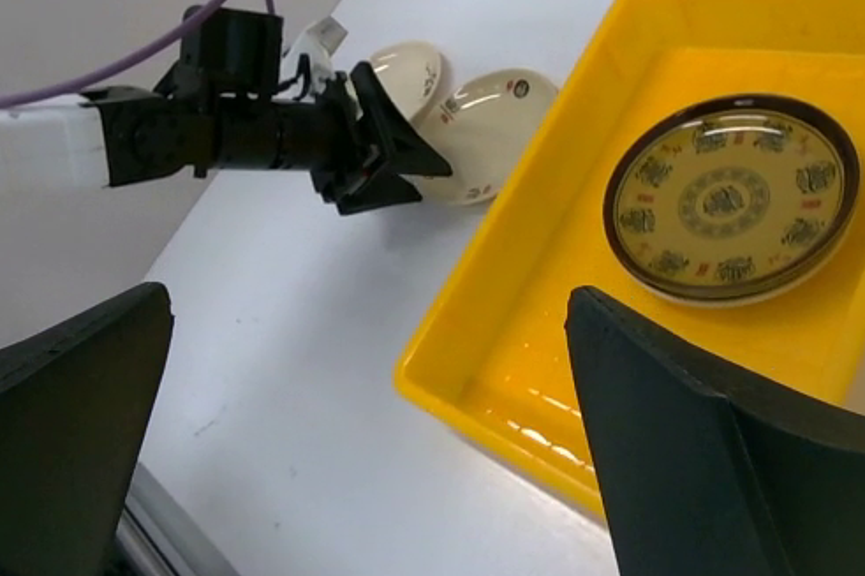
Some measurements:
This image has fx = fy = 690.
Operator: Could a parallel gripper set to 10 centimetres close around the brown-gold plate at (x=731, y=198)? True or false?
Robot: False
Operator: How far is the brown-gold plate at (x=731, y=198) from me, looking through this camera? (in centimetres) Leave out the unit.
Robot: 44
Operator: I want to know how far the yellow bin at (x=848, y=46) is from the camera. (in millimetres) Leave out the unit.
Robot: 472
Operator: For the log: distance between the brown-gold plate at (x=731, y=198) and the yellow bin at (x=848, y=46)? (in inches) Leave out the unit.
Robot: 6
